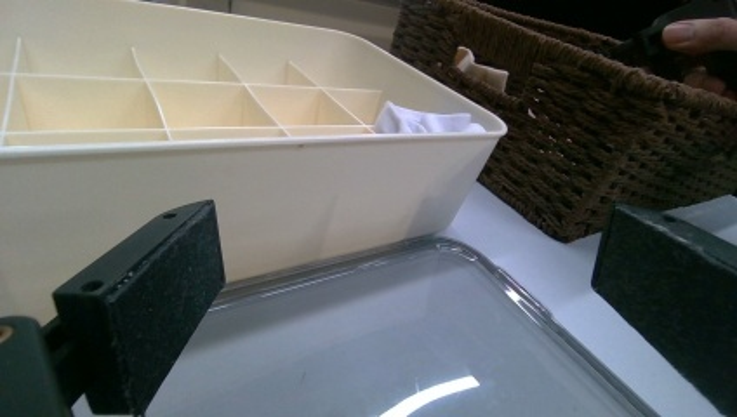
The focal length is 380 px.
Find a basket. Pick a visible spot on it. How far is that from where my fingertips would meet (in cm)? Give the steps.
Where the fingertips would meet: at (402, 230), depth ~ 11.2 cm
Basket: at (572, 148), depth ~ 25.9 cm
Forward = object depth - fingertip depth = 25.9 - 11.2 = 14.7 cm
Right of the fingertips ~ 13.2 cm
Down from the fingertips ~ -4.8 cm
Distance = sqrt(forward**2 + right**2 + down**2) = sqrt(14.7**2 + 13.2**2 + (-4.8)**2) = 20.3 cm
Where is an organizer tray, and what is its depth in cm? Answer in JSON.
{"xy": [261, 190], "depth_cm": 14.5}
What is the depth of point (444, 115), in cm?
24.4
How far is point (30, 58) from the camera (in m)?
0.23
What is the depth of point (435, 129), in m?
0.23
